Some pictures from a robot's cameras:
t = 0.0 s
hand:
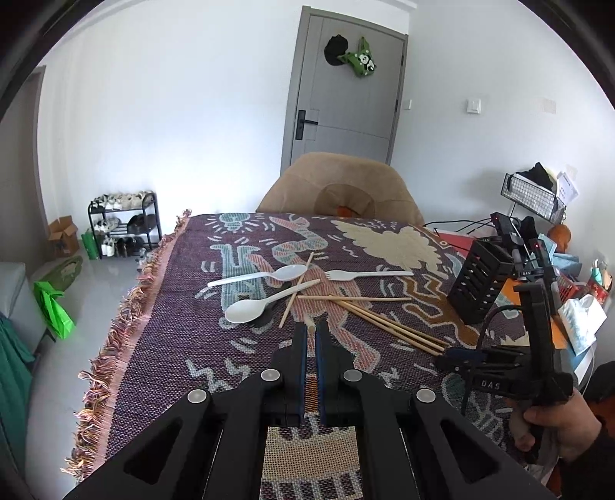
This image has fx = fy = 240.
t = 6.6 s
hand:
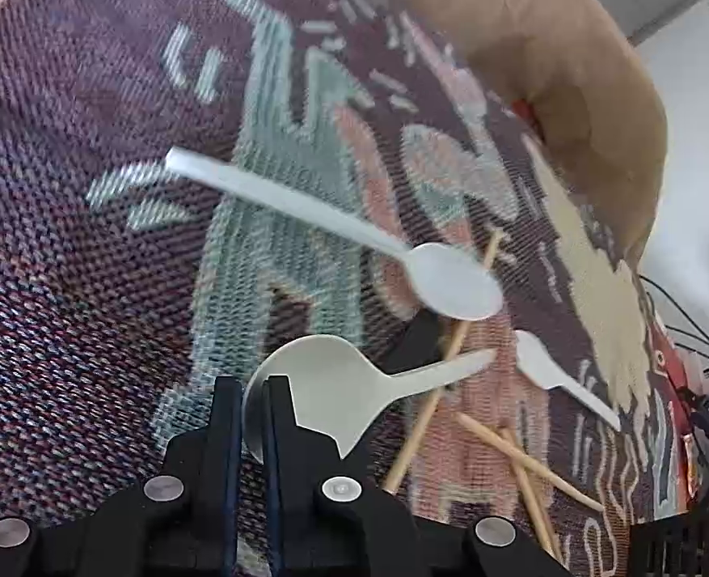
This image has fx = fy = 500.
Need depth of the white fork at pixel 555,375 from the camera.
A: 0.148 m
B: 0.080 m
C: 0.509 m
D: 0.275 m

D

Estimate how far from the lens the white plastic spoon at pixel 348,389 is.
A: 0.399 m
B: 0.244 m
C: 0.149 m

C

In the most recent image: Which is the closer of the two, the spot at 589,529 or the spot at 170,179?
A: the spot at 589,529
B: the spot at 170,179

B

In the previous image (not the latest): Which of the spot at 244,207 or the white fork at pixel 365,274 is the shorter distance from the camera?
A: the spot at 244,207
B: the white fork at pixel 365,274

B

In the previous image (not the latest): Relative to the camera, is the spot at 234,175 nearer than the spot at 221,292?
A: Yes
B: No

B

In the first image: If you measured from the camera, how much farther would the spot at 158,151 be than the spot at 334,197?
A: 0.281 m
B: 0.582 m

B

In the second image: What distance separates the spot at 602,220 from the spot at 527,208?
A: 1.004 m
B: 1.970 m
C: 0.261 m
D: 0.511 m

C

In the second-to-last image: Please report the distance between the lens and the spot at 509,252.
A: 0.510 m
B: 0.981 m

A

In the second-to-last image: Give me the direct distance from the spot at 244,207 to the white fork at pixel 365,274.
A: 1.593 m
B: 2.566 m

A

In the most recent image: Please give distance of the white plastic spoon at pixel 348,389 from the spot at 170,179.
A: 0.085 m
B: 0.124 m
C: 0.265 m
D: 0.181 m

A

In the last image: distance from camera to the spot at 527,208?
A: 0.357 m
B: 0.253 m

A

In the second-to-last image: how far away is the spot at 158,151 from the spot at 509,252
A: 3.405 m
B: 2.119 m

B

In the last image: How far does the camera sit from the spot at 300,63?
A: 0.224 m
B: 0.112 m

A

